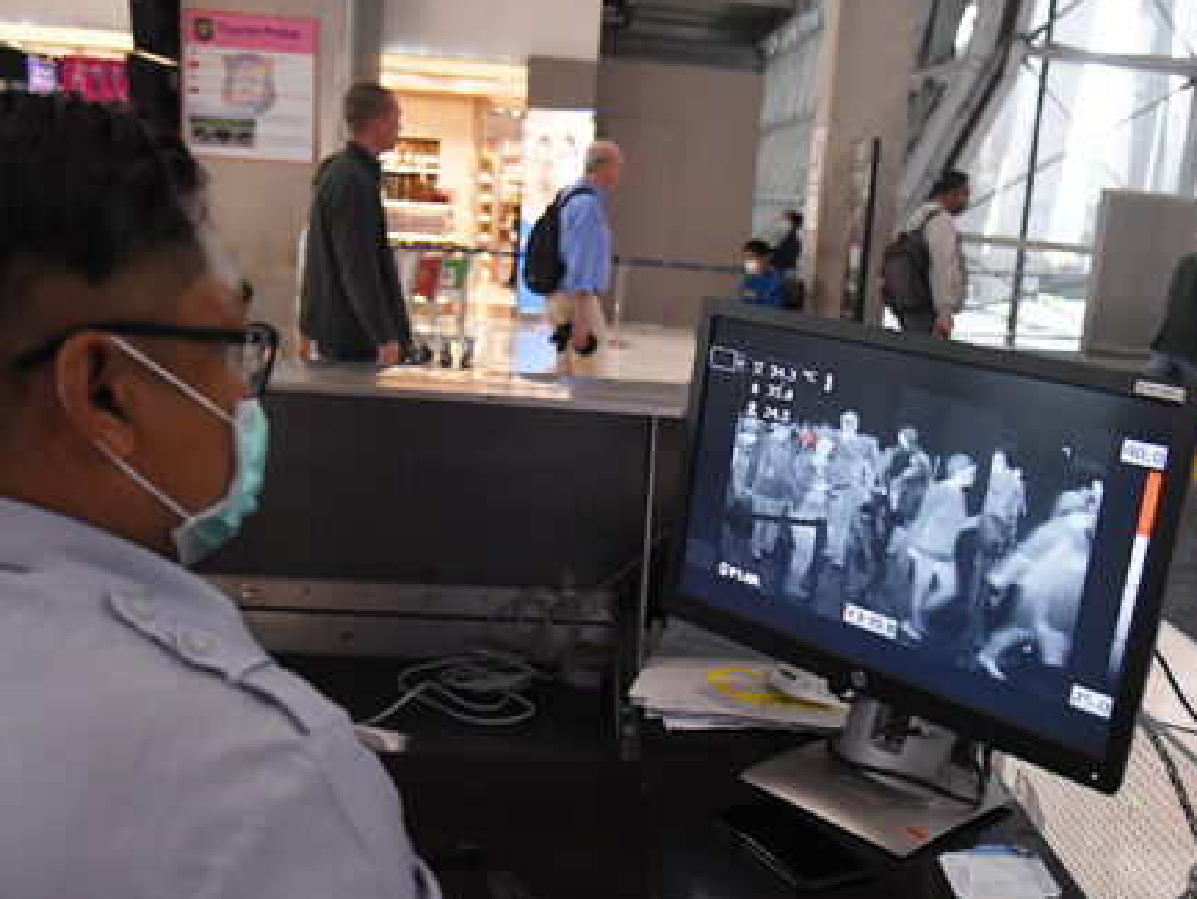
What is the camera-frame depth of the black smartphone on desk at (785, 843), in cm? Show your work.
Edge pixels: (734, 804), (845, 884)
Physical size across the line of sight ≈ 14.4 cm
Apparent size = √((845 - 734)² + (884 - 804)²) = 137 px
Focal length ≈ 1250 px
Distance = focal length × physical size / apparent size = 1250 × 14.4 / 137 = 131.4 cm
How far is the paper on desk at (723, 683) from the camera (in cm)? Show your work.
Edge pixels: (649, 657), (835, 730)
Physical size across the line of sight ≈ 26.7 cm
Apparent size = √((835 - 649)² + (730 - 657)²) = 200 px
Distance = focal length × physical size / apparent size = 1250 × 26.7 / 200 = 166.9 cm
